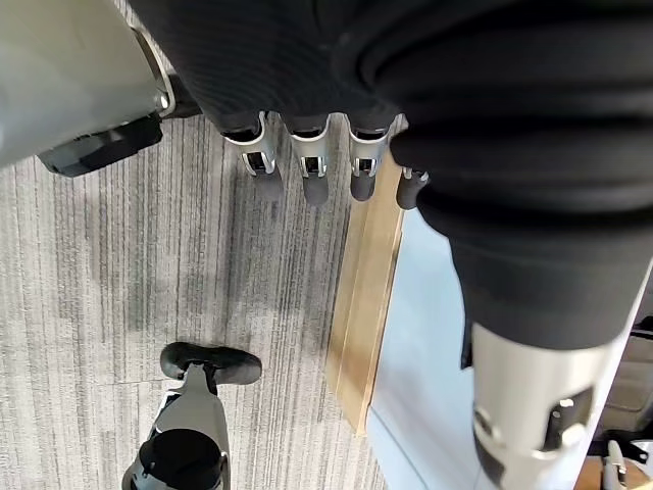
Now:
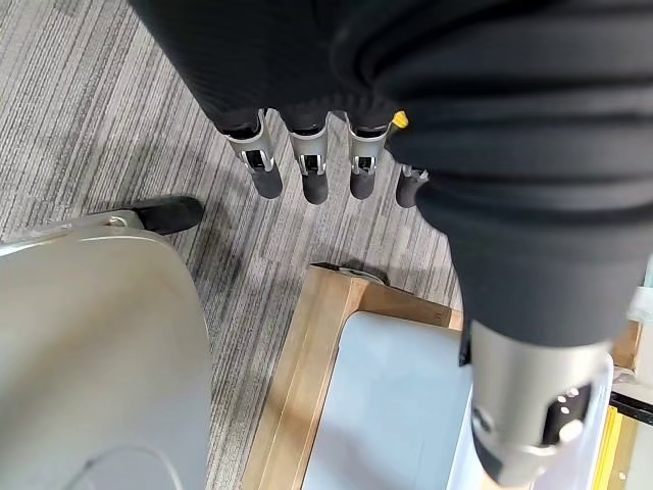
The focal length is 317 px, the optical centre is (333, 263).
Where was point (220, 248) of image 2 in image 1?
hidden
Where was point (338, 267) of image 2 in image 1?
hidden
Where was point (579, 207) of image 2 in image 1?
on the gripper
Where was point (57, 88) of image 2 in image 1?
out of view
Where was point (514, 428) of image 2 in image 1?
on the gripper
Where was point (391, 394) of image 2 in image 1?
hidden
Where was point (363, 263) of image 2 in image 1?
hidden
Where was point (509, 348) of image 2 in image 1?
on the gripper
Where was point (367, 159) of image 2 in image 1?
on the gripper
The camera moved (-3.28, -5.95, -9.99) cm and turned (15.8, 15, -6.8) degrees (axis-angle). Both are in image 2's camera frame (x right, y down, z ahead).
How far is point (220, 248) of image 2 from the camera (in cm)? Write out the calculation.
Same point in image 1: hidden, so can't triangulate
Depth ≈ 64.4 cm
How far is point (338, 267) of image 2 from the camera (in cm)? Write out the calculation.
Same point in image 1: hidden, so can't triangulate
Depth ≈ 79.2 cm
